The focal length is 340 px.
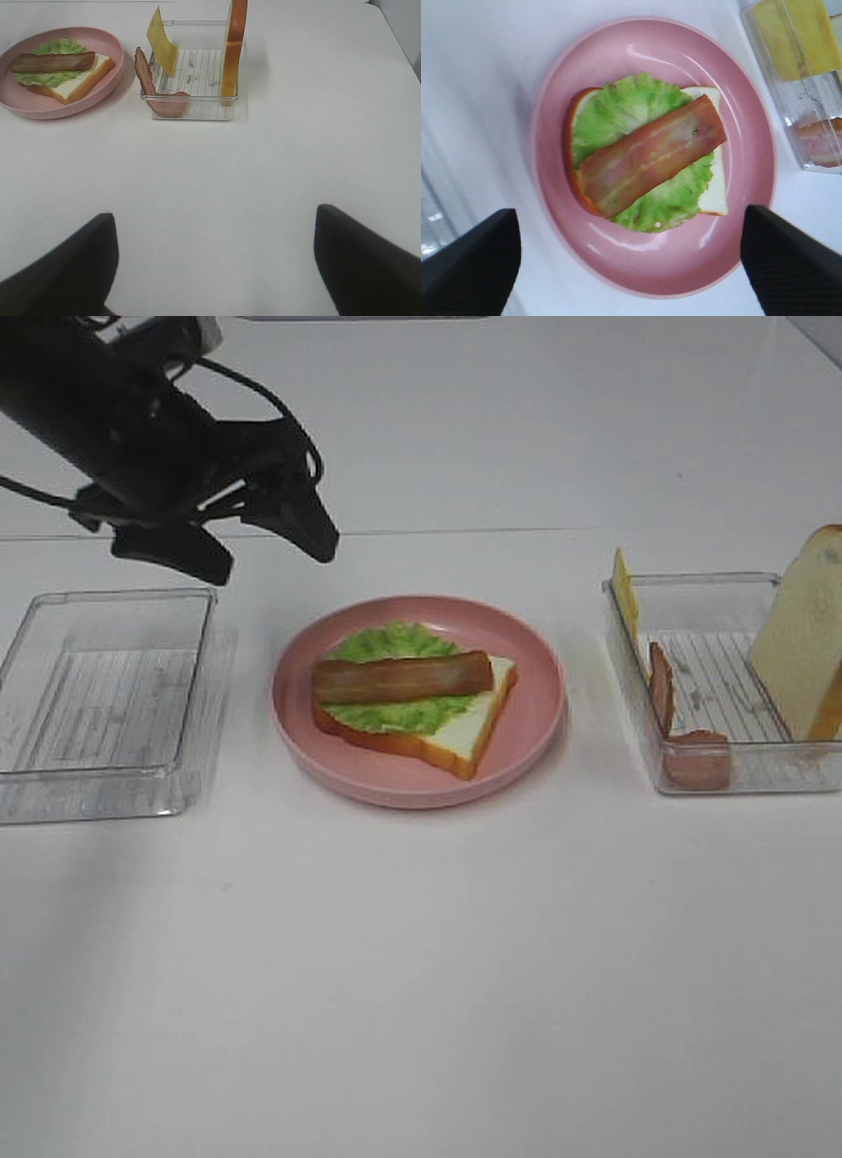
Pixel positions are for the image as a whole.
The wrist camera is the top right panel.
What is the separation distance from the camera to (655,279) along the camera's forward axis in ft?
0.864

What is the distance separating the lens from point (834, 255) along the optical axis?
0.285 feet

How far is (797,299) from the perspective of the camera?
90mm

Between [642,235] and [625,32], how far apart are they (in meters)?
0.158

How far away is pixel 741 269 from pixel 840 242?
0.449 feet

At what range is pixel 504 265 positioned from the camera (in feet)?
0.353

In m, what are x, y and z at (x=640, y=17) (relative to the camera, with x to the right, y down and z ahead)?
(0.007, -0.105, 0.252)

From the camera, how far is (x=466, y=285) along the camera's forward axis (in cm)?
8.5

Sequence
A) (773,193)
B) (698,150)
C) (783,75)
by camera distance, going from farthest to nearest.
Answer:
(783,75), (773,193), (698,150)

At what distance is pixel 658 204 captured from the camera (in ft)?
0.844

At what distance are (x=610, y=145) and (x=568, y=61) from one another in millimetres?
66

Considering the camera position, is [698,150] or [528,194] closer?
[528,194]

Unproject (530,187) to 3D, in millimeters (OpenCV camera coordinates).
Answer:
(-72, 21, 246)

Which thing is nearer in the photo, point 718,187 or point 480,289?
point 480,289

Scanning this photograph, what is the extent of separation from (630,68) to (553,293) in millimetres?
179

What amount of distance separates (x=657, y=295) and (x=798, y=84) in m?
0.224

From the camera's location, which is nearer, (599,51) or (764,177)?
(599,51)

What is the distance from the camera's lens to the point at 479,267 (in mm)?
92

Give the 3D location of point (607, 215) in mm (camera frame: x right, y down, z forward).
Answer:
(-17, 39, 236)

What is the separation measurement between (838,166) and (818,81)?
80mm

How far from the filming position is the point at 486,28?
0.237 m

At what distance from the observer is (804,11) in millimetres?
277

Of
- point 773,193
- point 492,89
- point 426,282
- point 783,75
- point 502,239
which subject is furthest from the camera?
point 783,75
